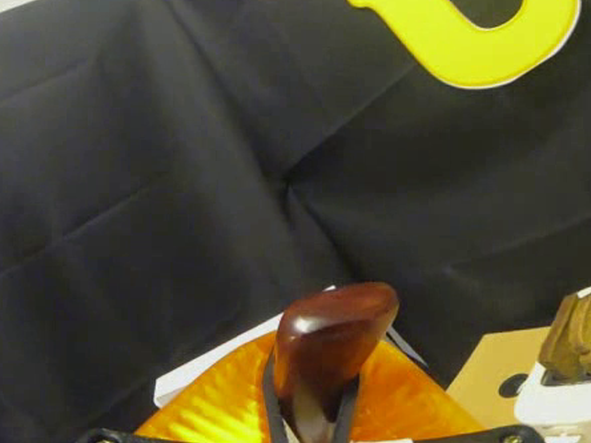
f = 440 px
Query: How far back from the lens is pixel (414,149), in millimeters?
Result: ~658 millimeters.
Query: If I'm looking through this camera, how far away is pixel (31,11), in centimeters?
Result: ~87.5 centimeters.
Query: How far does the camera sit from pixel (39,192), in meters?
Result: ~0.830 meters.
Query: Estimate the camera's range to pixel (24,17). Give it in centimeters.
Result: ~86.5 centimeters.
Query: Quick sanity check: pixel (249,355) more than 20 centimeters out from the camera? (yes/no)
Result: No.
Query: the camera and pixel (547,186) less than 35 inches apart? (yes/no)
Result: Yes.
